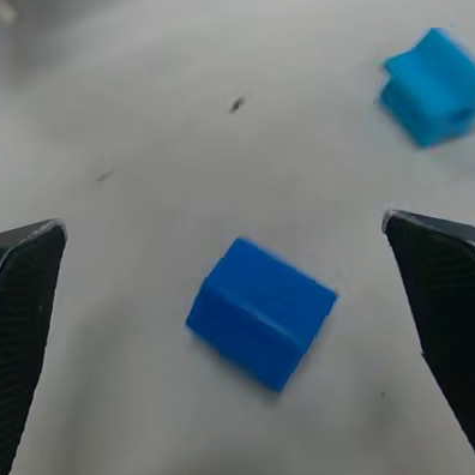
If a card slides sideways across the lens and the blue block at pixel x=259, y=308 is still visible after the cyan block at pixel x=438, y=91 is hidden, which side did the card come from, left or right?
Right

If the gripper drifted off the blue block at pixel x=259, y=308 and ended up over the cyan block at pixel x=438, y=91, which way did it drift, right or left?
Right

